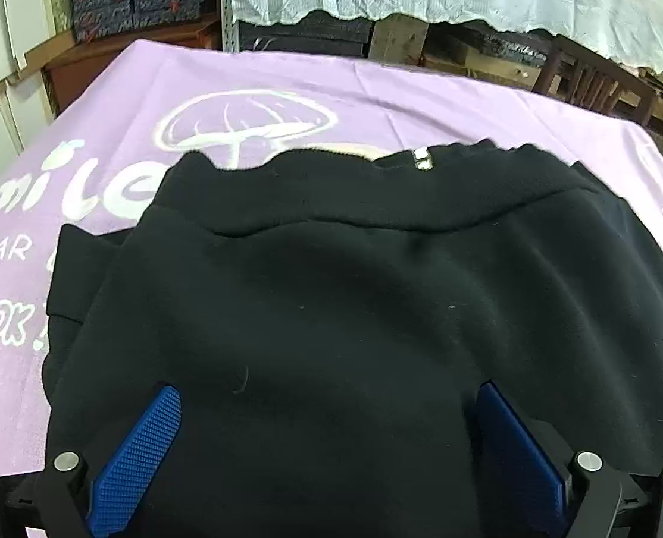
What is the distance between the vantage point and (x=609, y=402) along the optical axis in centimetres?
8.6

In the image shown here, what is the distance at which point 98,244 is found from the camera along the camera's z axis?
0.134 meters

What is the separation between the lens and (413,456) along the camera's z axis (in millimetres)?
88

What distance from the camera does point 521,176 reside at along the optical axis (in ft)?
0.461

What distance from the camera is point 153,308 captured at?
107 millimetres

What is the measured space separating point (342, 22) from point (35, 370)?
1.068 meters

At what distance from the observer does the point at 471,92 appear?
1.320 feet

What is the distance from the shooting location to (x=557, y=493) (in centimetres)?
5.5

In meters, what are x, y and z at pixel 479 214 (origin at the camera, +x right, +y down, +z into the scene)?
(0.058, -0.022, 0.135)

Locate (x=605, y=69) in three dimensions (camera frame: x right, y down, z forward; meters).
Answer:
(0.670, -0.496, 0.605)

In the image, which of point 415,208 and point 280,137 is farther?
point 280,137

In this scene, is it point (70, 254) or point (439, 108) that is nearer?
point (70, 254)

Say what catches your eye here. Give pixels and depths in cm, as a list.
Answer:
- black garment [357, 340]: 10.7 cm

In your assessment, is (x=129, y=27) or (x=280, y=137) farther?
(x=129, y=27)

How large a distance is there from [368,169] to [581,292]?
100mm

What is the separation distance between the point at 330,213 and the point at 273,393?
0.066 metres

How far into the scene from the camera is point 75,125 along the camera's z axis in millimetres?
257

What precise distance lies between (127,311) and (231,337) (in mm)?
38
